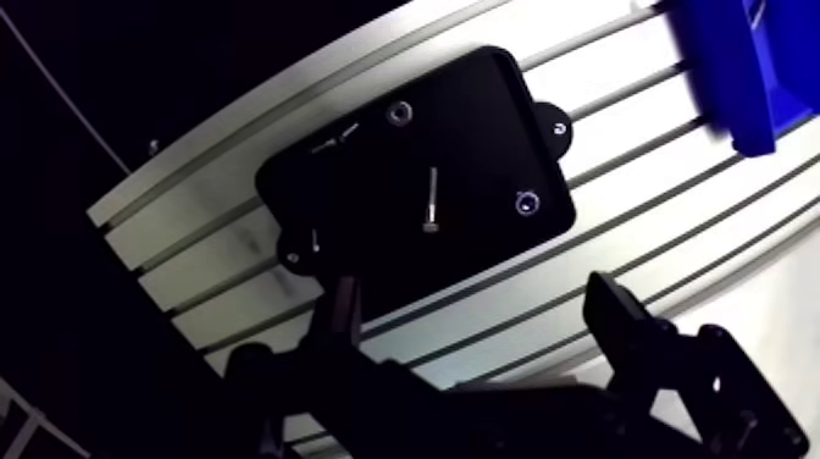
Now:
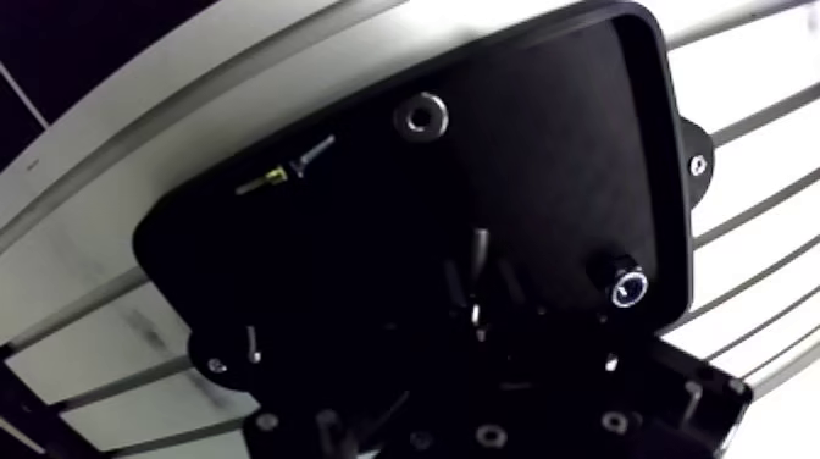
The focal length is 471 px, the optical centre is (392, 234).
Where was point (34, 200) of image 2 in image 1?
[185, 164]
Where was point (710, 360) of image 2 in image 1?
[623, 272]
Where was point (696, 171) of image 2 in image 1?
[558, 132]
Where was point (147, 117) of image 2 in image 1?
[261, 117]
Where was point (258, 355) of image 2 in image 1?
[317, 247]
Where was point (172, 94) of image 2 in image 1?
[275, 105]
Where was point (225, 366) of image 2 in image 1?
[297, 256]
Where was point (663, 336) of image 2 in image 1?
[574, 247]
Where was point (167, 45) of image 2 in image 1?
[274, 81]
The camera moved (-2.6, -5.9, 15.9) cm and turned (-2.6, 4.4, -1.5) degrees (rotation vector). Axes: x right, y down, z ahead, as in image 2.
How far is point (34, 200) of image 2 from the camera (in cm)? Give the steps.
In image 1: (185, 164)
Lens distortion: too large to triangulate
Depth: about 16.4 cm
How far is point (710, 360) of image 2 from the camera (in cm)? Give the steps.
In image 1: (623, 272)
Lens distortion: too large to triangulate
Depth: about 24.0 cm
